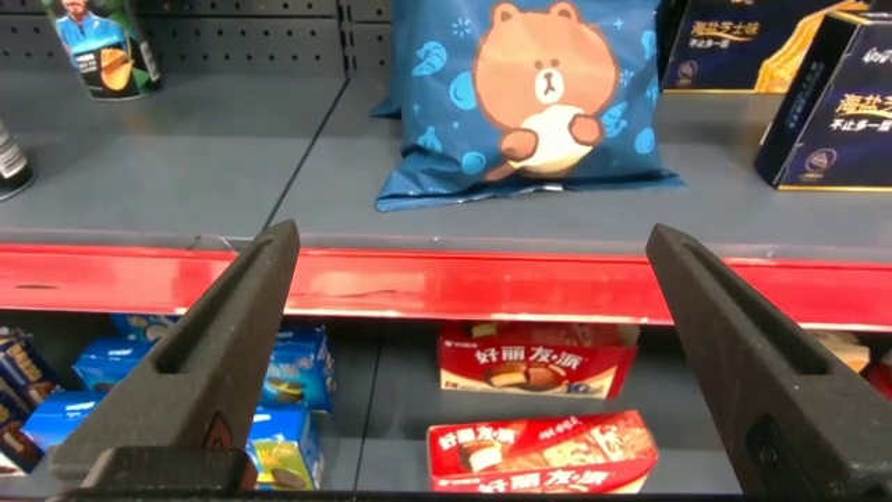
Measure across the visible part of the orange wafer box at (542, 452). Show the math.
True size ≈ 24.3 cm
Endpoints: (428, 452), (657, 452)
Apparent size = 657 − 428 = 229 px
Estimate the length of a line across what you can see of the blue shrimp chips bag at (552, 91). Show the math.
True size ≈ 15.8 cm
Endpoints: (401, 105), (657, 83)
Apparent size = √((657 − 401)² + (105 − 83)²) = 257 px
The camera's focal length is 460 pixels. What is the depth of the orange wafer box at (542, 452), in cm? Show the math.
Distance = focal length × true size / apparent size = 460 × 24.3 / 229 = 48.8 cm
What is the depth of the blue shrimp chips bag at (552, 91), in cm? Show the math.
Distance = focal length × true size / apparent size = 460 × 15.8 / 257 = 28.3 cm
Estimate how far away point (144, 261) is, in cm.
27.0
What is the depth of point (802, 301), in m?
0.271
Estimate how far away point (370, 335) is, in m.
0.709
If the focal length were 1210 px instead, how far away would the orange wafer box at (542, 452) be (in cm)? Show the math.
Distance = focal length × true size / apparent size = 1210 × 24.3 / 229 = 128.4 cm
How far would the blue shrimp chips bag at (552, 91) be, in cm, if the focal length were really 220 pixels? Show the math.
Distance = focal length × true size / apparent size = 220 × 15.8 / 257 = 13.5 cm
